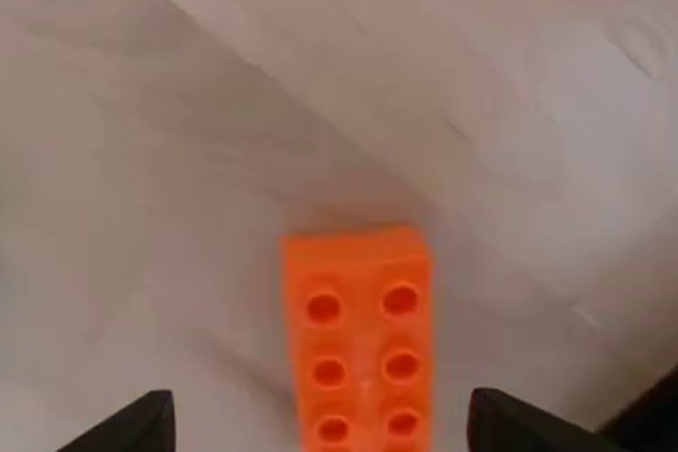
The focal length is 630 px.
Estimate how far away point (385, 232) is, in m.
0.14
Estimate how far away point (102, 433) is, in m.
0.09
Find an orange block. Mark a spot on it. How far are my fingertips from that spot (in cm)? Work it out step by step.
Where the fingertips would meet: at (321, 415), depth ≈ 10.9 cm
Orange block: at (357, 359), depth ≈ 14.1 cm
Forward = object depth − fingertip depth = 14.1 − 10.9 = 3.2 cm
Right of the fingertips ≈ 1.1 cm
Down from the fingertips ≈ -0.7 cm
Straight-line distance = √(forward² + right² + down²) = √(3.2² + 1.1² + (-0.7)²) = 3.5 cm
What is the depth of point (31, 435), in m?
0.18
